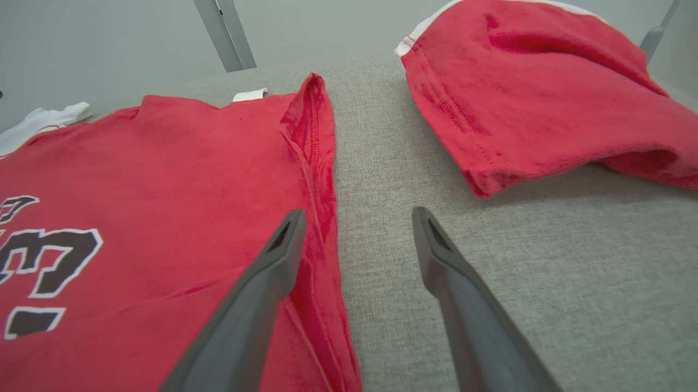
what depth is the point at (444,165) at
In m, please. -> Roughly 0.161 meters
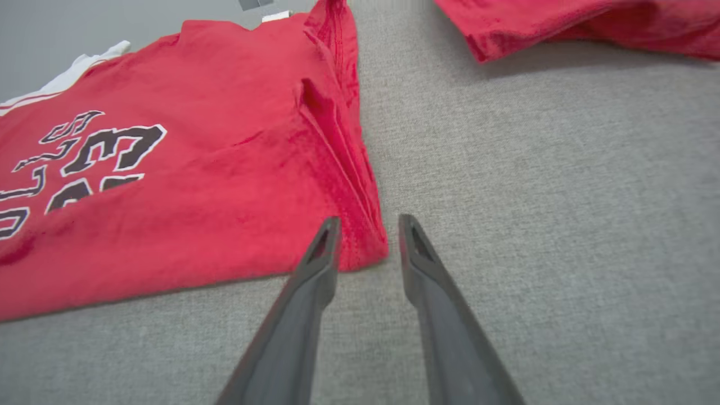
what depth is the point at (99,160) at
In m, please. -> Roughly 0.184 meters
